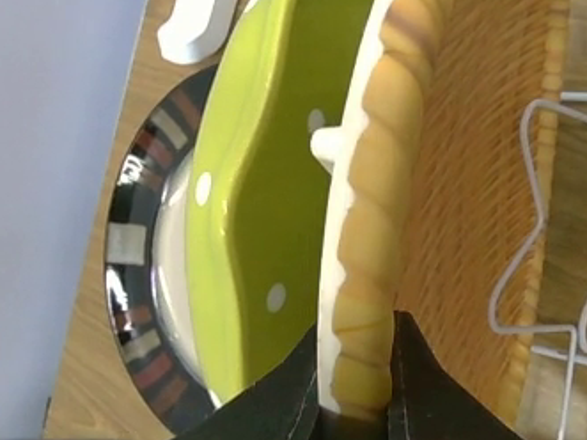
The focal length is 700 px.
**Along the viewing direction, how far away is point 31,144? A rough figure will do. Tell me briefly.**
Point 31,144 appears at a camera distance of 0.51 m.

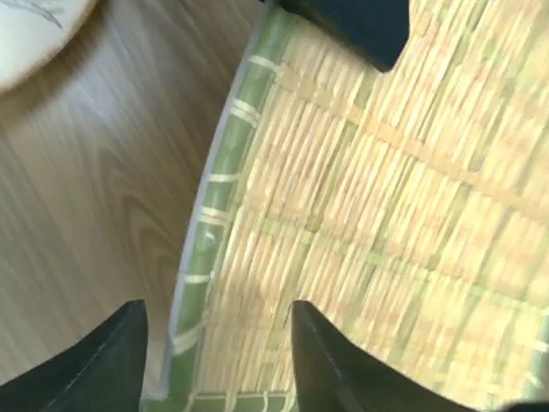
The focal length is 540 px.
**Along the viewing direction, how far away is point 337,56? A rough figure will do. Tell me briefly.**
Point 337,56 appears at a camera distance of 0.16 m.

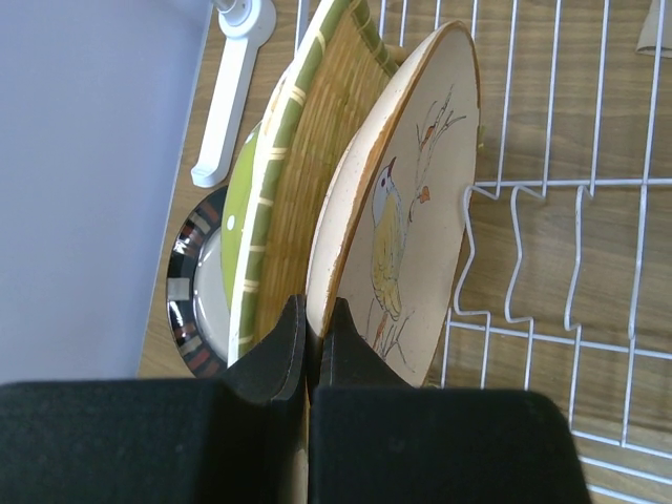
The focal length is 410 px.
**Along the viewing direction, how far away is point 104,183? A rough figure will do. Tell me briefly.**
Point 104,183 appears at a camera distance of 0.47 m.

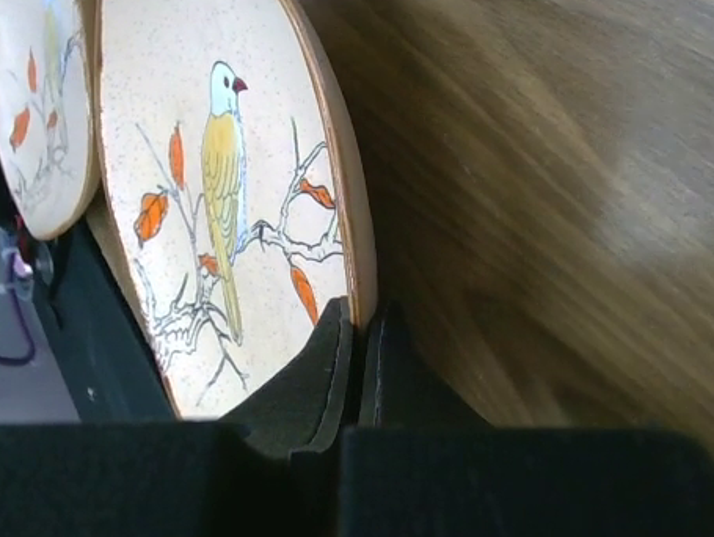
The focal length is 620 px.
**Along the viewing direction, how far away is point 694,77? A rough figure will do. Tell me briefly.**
Point 694,77 appears at a camera distance of 0.12 m.

